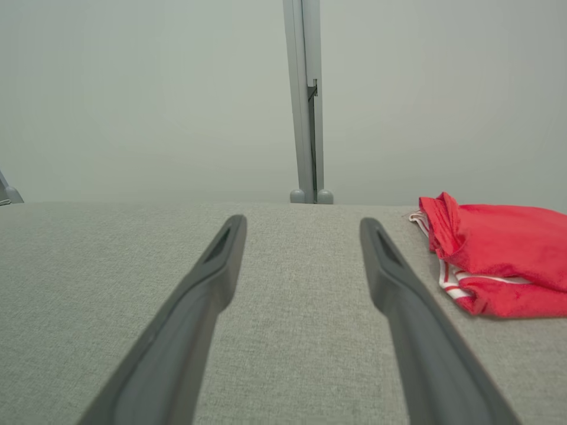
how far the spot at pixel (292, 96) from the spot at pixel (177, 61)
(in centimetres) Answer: ~26.3 centimetres
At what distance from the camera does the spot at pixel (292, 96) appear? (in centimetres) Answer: The spot at pixel (292, 96) sits about 62.1 centimetres away.
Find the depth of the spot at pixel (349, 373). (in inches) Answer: The spot at pixel (349, 373) sits about 8.0 inches away.
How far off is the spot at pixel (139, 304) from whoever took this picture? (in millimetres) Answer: 281 millimetres, roughly.
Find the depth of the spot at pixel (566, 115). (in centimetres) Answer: Looks like 50.2 centimetres.
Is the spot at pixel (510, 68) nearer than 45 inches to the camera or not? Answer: yes
